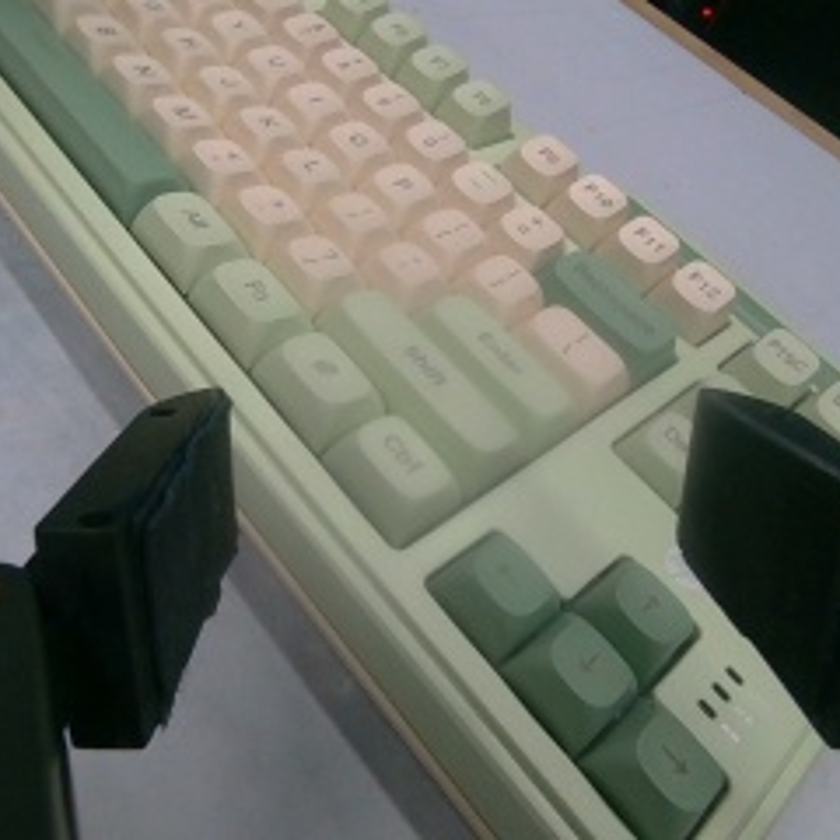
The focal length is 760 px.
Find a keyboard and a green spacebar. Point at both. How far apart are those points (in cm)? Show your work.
Keyboard: pixel (341, 250), depth ≈ 17.1 cm
Green spacebar: pixel (106, 145), depth ≈ 17.1 cm
Difference in the image plane ≈ 5.8 cm
Depth difference = 17.1 − 17.1 = 0.0 cm
Distance = √(difference in the image plane² + depth difference²) = √(5.8² + 0.0²) = 5.8 cm
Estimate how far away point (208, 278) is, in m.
0.16
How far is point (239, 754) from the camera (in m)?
0.13
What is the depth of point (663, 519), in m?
0.16
